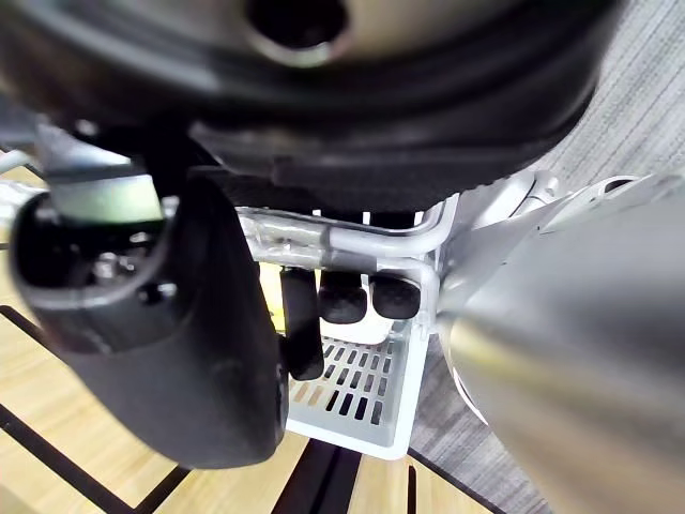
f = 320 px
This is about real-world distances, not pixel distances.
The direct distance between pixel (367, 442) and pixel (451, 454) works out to 56.5 centimeters.
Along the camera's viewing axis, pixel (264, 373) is 6.7 centimeters out.
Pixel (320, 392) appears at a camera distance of 31.9 centimeters.
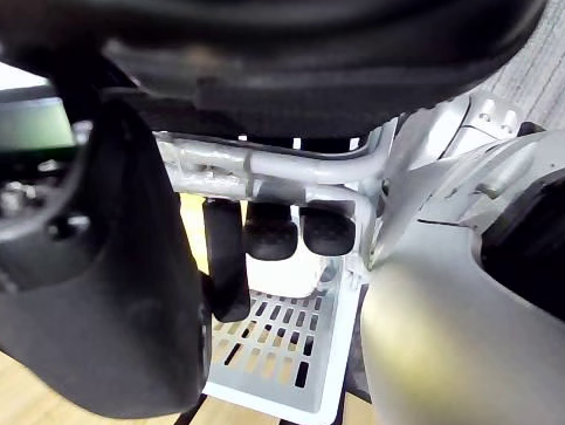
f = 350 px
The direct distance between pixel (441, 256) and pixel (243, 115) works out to 7.6 centimeters.
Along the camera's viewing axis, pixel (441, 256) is 10.6 centimeters out.
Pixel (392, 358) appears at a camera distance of 9.9 centimeters.
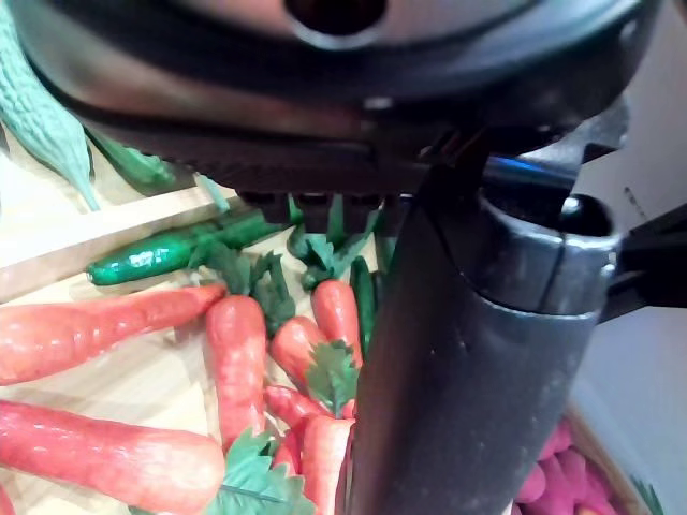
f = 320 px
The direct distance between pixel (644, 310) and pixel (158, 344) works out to 71.0 centimeters.
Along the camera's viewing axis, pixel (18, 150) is 20.8 centimeters out.
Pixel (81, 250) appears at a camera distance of 19.8 centimeters.
